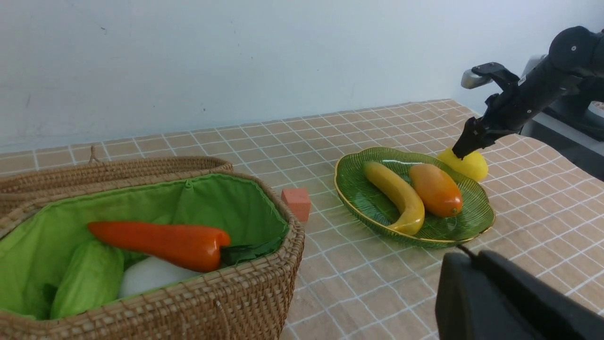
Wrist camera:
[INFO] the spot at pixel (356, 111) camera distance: 1.03 m.
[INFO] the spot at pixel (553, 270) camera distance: 0.63 m.
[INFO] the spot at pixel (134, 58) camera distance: 0.66 m.
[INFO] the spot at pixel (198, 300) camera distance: 0.33 m.
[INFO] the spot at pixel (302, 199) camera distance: 0.61 m.
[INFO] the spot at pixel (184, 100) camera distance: 0.76 m.
